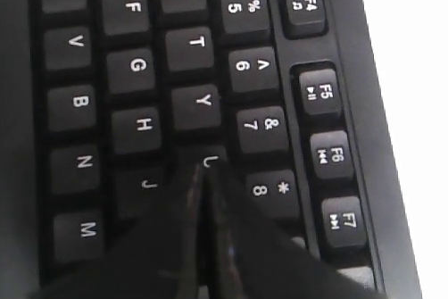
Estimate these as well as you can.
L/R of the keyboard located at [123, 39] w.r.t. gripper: left
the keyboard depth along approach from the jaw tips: 1.6 in
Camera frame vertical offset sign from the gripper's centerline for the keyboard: up
